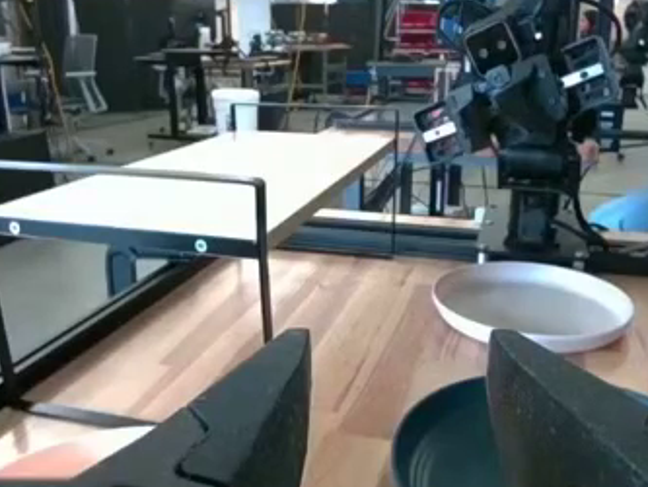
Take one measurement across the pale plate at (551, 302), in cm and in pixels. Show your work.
True size ≈ 19.0 cm
Edges: (432, 292), (631, 319)
Size in pixels = √((631 − 432)² + (319 − 292)²) = 201 px
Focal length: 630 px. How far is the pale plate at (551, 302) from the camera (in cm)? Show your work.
Depth = focal length × true size ÷ size in pixels = 630 × 19.0 ÷ 201 = 59.6 cm
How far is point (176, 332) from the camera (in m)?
0.580
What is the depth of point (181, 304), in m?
0.639
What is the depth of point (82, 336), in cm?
54.0
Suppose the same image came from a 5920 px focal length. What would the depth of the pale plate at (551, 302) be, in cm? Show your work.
Depth = focal length × true size ÷ size in pixels = 5920 × 19.0 ÷ 201 = 559.6 cm
